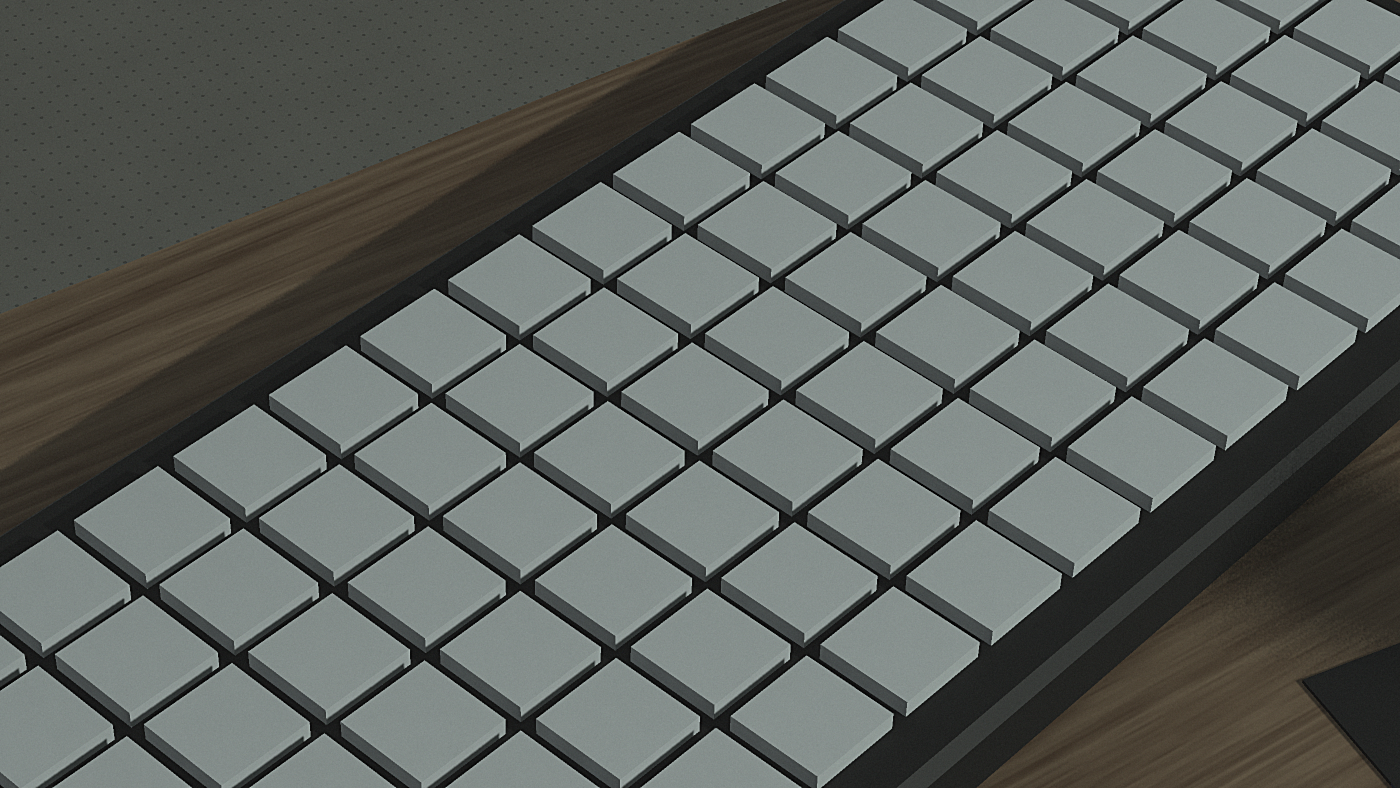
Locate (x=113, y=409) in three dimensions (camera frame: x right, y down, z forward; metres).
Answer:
(-0.093, 0.002, 0.525)

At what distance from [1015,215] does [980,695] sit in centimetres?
10.6

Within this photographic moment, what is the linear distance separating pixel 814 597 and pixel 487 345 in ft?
0.239

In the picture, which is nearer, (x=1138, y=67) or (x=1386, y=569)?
(x=1386, y=569)

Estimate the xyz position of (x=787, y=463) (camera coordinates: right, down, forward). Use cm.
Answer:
(1.3, 1.0, 49.5)

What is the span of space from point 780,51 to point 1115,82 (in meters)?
0.058

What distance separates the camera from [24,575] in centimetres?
47.3

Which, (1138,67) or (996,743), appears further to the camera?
(1138,67)

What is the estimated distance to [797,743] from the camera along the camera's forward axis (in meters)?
0.453

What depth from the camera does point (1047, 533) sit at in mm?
485

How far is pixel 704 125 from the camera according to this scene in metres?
0.556

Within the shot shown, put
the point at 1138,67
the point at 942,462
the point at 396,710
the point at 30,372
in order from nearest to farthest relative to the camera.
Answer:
the point at 396,710 → the point at 942,462 → the point at 30,372 → the point at 1138,67

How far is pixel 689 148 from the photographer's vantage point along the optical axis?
0.551 metres

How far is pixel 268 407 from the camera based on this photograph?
0.505m

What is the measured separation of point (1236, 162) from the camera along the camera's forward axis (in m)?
0.553

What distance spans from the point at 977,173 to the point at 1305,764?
0.123 metres

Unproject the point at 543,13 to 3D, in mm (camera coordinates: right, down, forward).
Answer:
(-85, -208, 1800)

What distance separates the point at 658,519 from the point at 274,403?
6.4 cm

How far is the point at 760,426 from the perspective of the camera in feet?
1.642

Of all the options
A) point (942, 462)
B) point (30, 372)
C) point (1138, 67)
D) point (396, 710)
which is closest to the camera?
point (396, 710)

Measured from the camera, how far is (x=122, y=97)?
1735 millimetres

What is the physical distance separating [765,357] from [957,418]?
0.105 ft
